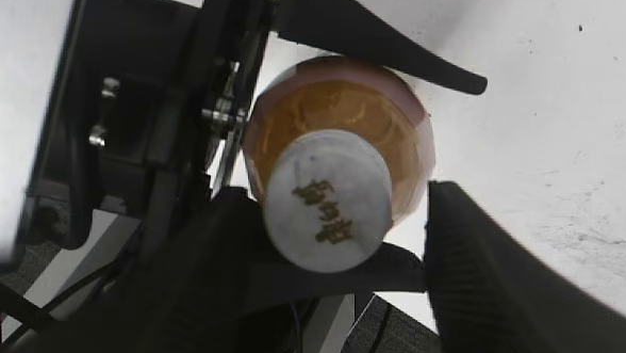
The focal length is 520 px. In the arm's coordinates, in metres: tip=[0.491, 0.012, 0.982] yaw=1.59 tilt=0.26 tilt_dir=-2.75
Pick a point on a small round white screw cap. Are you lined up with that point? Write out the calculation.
Small round white screw cap: at (327, 201)
Going straight down, the gripper lands at: (338, 223)
Error right in the image: about -0.002 m
Error up in the image: about 0.009 m
Image right, in the arm's axes = (cos(yaw), sin(yaw)) = (cos(1.59), sin(1.59)) = (-0.019, 1.000)
Image up, in the arm's axes = (-sin(yaw), cos(yaw)) = (-1.000, -0.019)
Move = error right * image right + error up * image up = -0.002 * (-0.019, 1.000) + 0.009 * (-1.000, -0.019) = (-0.009, -0.002) m
Target = tip + move = (0.491, 0.012) + (-0.009, -0.002) = (0.482, 0.010) m
Distance to move = sqrt((-0.009)^2 + (-0.002)^2) = 0.009 m
Lined up (within 0.02 m)? 0.009 < 0.02, so yes
